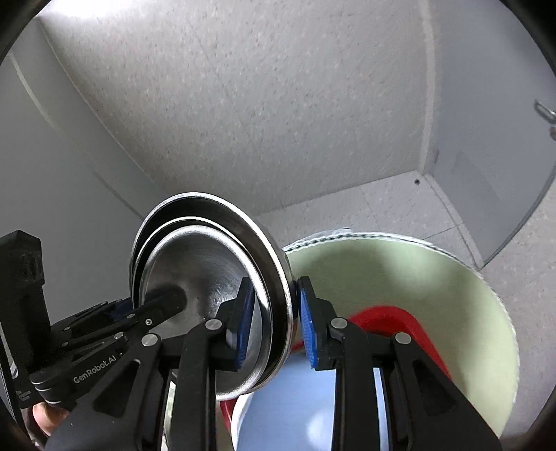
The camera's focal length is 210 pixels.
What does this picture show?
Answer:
It shows a black gripper beside a shiny, black-rimmed round object, with pale blue, red and pale green rounded items in front of a grey background.
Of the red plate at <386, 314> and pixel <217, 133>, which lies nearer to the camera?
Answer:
The red plate at <386, 314>
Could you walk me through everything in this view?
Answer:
Black gripper parts reach in from the left and bottom, next to a shiny silver round object with a black rim. Below and to the right are a pale blue rounded surface, a red curved piece and a large pale green rounded surface. Plain grey surfaces fill the background.
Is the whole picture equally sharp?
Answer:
No, the black gripper parts look fairly crisp while the surroundings are softer and somewhat blurry.
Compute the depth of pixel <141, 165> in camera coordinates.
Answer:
110.2 cm
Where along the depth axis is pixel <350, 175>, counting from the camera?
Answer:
135.2 cm
